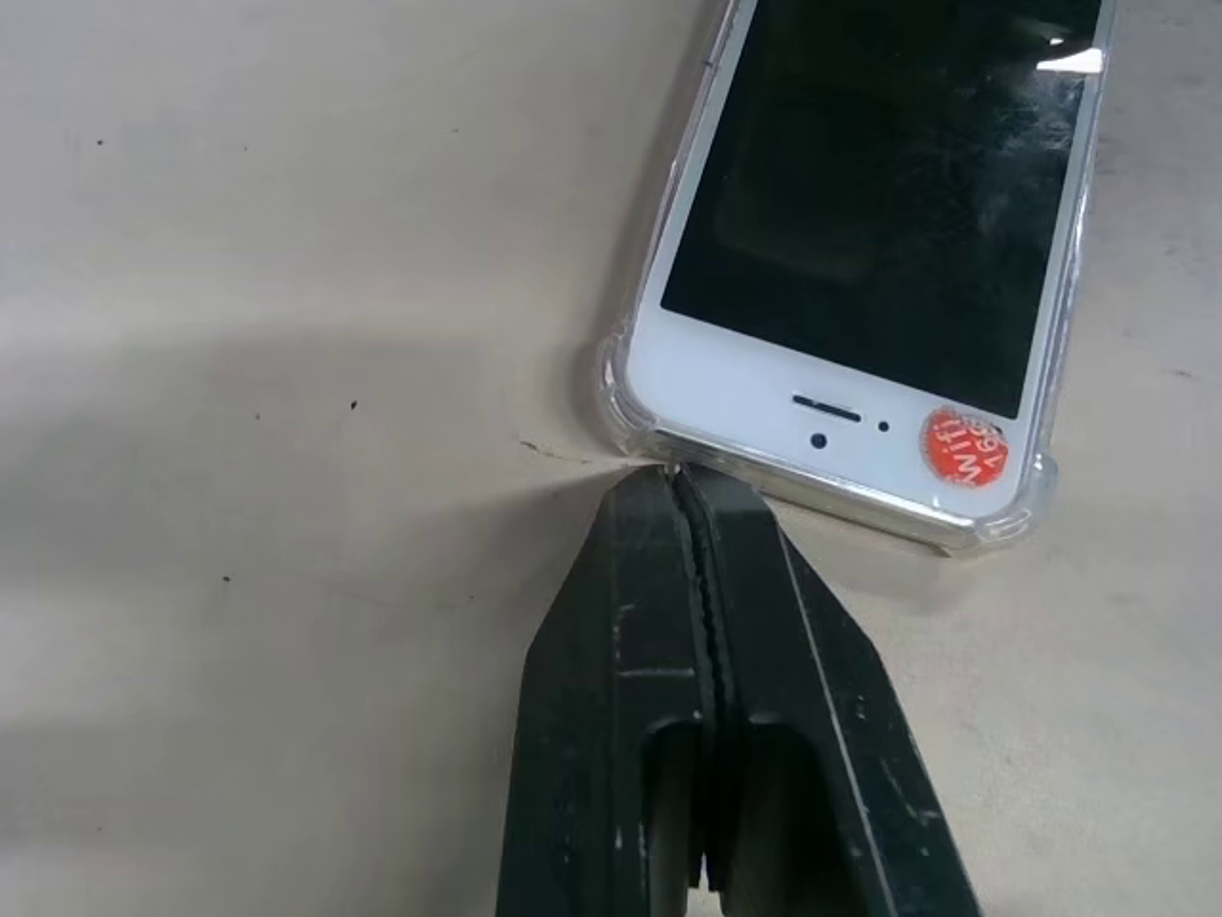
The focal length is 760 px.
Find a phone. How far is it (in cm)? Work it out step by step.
Location: (846, 329)
Edges: (663, 211), (1069, 280)
Span in pixels = √((1069 − 663)² + (280 − 211)²) = 412 px
True span ≈ 5.9 cm
Depth = focal length × true span ÷ span in pixels = 760 × 5.9 ÷ 412 = 10.9 cm
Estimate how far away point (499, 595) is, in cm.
9.6
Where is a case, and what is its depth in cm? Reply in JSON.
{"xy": [642, 434], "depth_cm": 9.9}
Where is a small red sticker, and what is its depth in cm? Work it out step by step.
Location: (965, 447)
Edges: (922, 436), (1006, 463)
Span in pixels = √((1006 − 922)² + (463 − 436)²) = 88 px
True span ≈ 1.2 cm
Depth = focal length × true span ÷ span in pixels = 760 × 1.2 ÷ 88 = 10.4 cm
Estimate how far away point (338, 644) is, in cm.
9.3
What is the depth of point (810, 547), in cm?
10.1
